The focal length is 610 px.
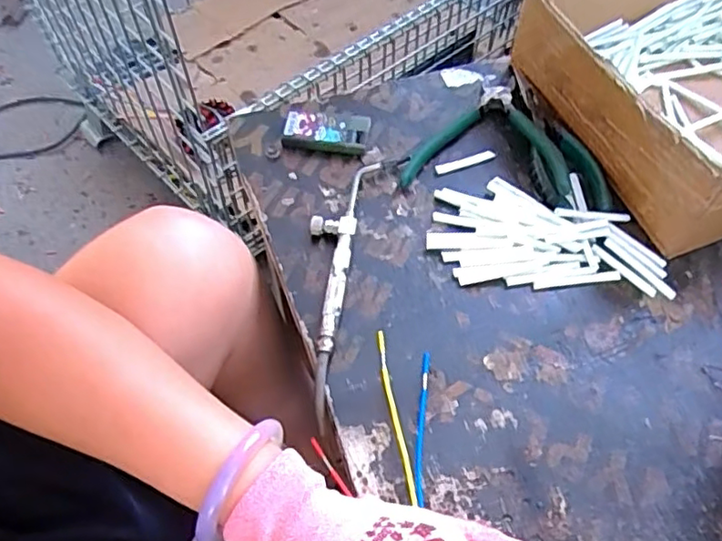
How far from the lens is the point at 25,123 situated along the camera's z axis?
1.356 metres

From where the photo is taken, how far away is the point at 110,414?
310 mm

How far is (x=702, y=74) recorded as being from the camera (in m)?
0.540

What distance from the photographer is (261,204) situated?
458 mm

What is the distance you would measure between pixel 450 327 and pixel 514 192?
0.410 feet

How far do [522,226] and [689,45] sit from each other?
0.277 m

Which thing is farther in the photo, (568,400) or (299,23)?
(299,23)

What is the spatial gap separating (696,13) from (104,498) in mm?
630

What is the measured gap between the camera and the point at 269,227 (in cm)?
45.0

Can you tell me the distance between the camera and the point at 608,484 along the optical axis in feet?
1.156

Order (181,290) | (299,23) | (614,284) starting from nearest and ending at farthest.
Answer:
(181,290)
(614,284)
(299,23)

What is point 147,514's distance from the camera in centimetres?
39.5

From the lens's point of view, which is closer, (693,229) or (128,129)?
(693,229)

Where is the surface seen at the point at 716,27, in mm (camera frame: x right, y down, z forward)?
(332, -225, 555)

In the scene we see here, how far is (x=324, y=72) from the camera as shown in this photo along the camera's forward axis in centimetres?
87.0

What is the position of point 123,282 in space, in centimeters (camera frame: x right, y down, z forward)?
(-14.3, 0.8, 37.4)

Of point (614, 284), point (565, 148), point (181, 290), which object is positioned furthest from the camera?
point (565, 148)

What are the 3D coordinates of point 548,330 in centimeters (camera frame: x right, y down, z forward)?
(12.8, 4.1, 40.7)

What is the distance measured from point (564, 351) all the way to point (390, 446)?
0.133 meters

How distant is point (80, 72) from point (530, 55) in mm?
966

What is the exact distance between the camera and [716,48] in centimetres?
54.7

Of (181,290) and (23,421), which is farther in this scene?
(181,290)

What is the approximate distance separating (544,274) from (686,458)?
147 millimetres
